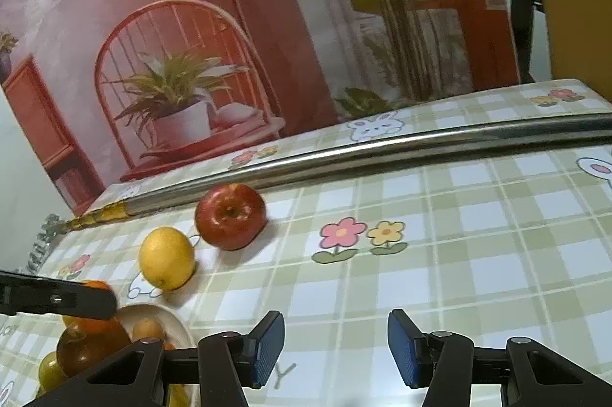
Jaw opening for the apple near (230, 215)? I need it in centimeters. Approximately 6.5 cm.
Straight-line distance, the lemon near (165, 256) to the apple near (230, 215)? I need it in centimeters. Approximately 7.0 cm.
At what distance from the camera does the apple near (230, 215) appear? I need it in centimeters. Approximately 31.3 cm.
